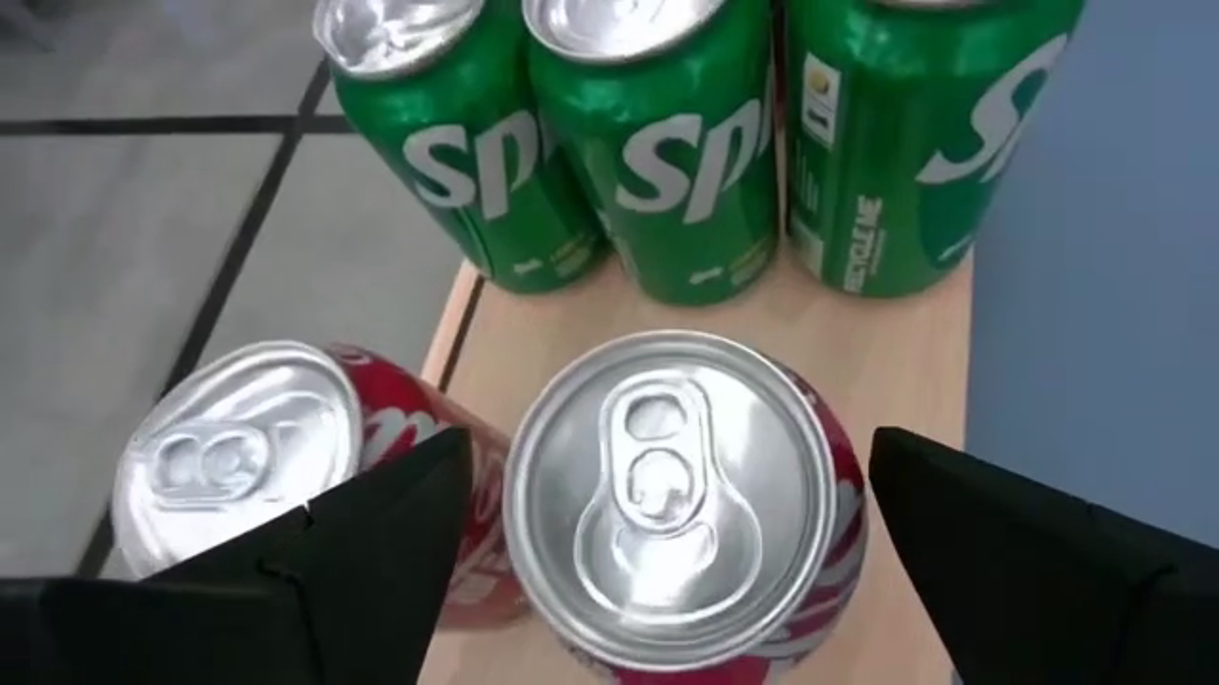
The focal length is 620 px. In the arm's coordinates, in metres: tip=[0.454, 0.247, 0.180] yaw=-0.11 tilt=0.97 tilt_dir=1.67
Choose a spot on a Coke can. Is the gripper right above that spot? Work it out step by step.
Coke can: pixel (665, 497)
Going straight down, the gripper lands at: (672, 454)
Offset right in the picture ~ 0.001 m
Offset up in the picture ~ -0.013 m
Picture right, in the arm's axes = (cos(yaw), sin(yaw)) = (cos(-0.11), sin(-0.11)) = (0.994, -0.110)
Picture up, in the arm's axes = (-sin(yaw), cos(yaw)) = (0.110, 0.994)
Move = offset right * picture right + offset up * picture up = 0.001 * (0.994, -0.110) + (-0.013) * (0.110, 0.994) = (0.000, -0.013) m
Goal = tip + move = (0.454, 0.247) + (0.000, -0.013) = (0.454, 0.234) m
Length of the move = sqrt(0.000**2 + (-0.013)**2) = 0.013 m
Lined up (within 0.02 m)? 0.013 < 0.02, so yes
